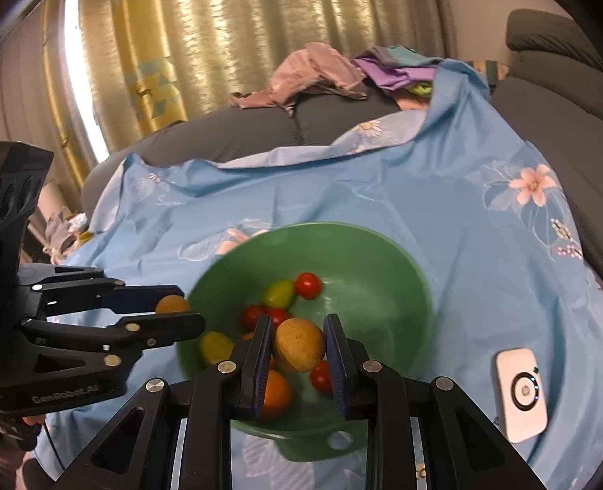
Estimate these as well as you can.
**Question:** How much further away from here is the surface at [116, 125] than the surface at [157, 385]? Tell me briefly.
**Answer:** Roughly 70.5 cm.

**Question:** nearer the camera? the green bowl at [378, 259] or the surface at [419, 317]
Tell me briefly.
**Answer:** The surface at [419, 317], it seems.

**Question:** The surface at [339, 354] further away than the surface at [479, 124]? Return a boolean.
**Answer:** false

**Question:** Which is the more distant of the surface at [257, 218] and the surface at [268, 442]? Tell me briefly.
**Answer:** The surface at [257, 218] is farther.

**Question:** How far is the green bowl at [378, 259] from the surface at [419, 317]? Tell me briefly.
**Answer:** Close to 7.8 cm.

